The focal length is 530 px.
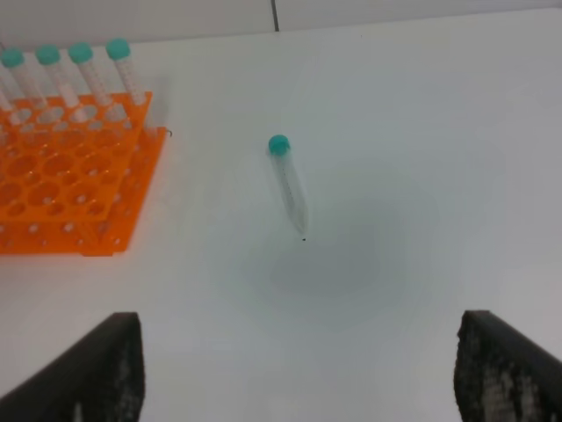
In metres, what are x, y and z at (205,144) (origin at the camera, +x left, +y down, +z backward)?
(0.079, -0.074, -0.566)

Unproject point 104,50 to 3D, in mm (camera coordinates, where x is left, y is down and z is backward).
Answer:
(234, -219, -715)

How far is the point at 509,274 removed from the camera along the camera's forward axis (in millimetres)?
413

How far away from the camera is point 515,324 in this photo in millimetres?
111

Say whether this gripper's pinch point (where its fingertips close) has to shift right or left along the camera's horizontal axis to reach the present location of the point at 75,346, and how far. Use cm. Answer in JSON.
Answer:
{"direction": "left", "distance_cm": 4.5}

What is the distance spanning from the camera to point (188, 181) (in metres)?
0.53

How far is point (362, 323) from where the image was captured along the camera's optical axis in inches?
15.80

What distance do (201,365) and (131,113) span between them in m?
0.26

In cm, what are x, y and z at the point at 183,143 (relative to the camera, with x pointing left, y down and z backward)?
(10.3, -7.6, -57.2)

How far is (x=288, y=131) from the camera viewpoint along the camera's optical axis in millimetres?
562

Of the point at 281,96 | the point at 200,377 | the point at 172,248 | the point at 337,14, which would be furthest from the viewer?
the point at 337,14

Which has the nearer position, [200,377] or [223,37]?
[200,377]

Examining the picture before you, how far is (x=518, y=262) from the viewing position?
42.0cm

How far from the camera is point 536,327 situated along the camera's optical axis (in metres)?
0.11

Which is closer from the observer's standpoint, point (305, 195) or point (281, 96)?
point (305, 195)

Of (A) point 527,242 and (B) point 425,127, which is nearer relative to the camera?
(A) point 527,242

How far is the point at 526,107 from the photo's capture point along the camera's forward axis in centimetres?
53.8

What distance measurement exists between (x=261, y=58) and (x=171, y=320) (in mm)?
372

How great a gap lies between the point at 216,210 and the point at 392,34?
33.6 centimetres

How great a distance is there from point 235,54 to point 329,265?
356 mm

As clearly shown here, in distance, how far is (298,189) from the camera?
503 mm

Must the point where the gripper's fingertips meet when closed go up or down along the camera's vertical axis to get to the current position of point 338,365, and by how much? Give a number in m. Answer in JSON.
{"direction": "down", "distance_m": 0.078}

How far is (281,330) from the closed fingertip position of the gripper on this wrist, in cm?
29.3

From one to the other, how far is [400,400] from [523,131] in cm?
30.1

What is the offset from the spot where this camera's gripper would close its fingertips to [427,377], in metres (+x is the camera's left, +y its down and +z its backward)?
(-0.098, 0.082, -0.248)

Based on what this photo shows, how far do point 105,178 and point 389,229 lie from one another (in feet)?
0.83

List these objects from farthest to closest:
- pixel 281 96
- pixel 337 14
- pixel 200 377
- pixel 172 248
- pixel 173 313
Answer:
pixel 337 14 > pixel 281 96 > pixel 172 248 > pixel 173 313 > pixel 200 377
